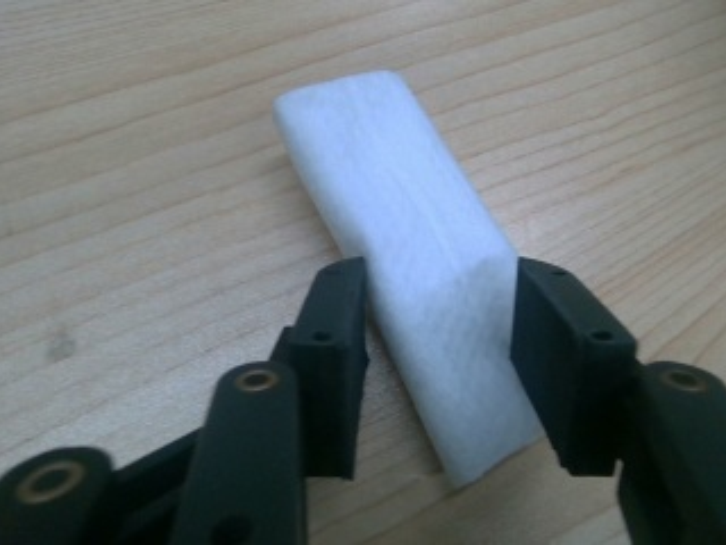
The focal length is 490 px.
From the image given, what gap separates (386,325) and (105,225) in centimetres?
7.1

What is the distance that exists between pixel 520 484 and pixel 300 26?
0.440ft

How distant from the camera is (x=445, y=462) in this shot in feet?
0.333

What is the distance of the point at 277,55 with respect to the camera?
139 mm

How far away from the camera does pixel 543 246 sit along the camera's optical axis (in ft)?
0.410

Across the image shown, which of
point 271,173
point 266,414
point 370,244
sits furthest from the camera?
point 271,173

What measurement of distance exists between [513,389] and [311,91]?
81 mm

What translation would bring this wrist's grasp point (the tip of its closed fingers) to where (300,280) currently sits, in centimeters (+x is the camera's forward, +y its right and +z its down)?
(0.5, -3.1, -0.6)

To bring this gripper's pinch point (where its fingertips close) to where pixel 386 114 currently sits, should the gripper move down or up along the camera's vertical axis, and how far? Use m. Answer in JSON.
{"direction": "up", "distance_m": 0.046}

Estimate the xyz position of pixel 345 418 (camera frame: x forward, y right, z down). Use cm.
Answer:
(7.1, -0.2, 2.1)

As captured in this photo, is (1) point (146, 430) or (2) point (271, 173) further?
(2) point (271, 173)

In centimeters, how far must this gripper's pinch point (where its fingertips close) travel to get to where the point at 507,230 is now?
3.1

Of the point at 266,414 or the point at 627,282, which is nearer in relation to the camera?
the point at 266,414

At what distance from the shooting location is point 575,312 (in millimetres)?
74

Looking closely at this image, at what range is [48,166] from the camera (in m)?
0.123

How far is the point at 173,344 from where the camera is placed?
0.110 m

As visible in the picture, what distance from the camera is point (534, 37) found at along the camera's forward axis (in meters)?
0.149

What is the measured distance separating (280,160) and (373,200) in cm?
3.2

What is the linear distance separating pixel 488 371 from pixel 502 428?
14 mm

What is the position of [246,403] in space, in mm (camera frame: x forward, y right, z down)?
(64, -15, 17)

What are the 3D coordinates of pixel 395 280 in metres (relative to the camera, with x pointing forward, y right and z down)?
(0.102, 0.007, 0.002)

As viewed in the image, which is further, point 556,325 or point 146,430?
point 146,430

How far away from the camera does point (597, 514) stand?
10.3 centimetres

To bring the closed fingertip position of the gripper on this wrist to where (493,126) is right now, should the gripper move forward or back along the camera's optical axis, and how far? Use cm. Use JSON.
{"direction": "forward", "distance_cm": 2.4}

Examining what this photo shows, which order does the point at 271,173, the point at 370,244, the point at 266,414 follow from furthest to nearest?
the point at 271,173 → the point at 370,244 → the point at 266,414

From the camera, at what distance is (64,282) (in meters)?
0.114

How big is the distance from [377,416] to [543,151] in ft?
0.279
